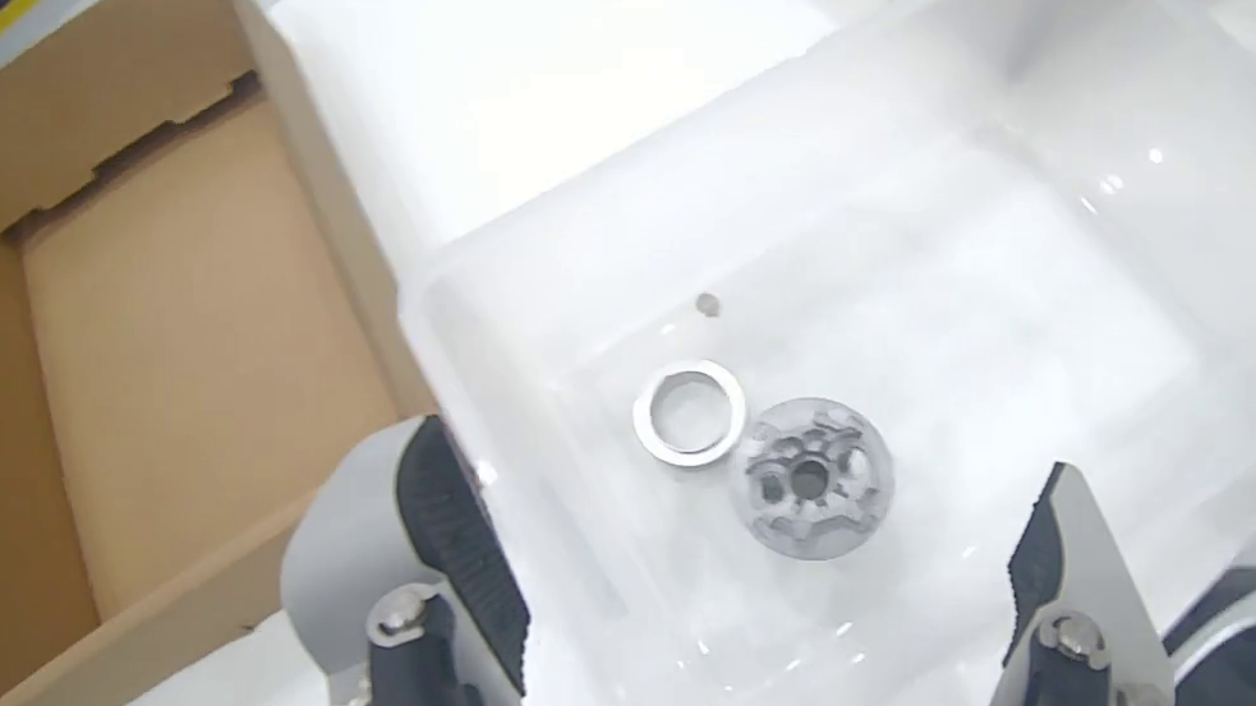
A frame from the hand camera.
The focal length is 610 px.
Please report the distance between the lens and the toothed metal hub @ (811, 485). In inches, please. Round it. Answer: 8 inches
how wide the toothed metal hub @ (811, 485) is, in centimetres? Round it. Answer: 6 centimetres
